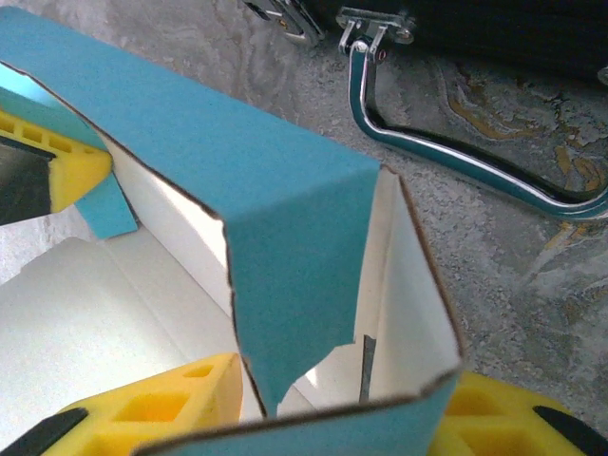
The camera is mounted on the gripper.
Would pushing the chrome latch seen at (290, 14) away from the chrome handle seen at (492, 171) send it rightward in this image?
no
Gripper's leading side when heading for the chrome handle seen at (492, 171), camera view: left or right?
right
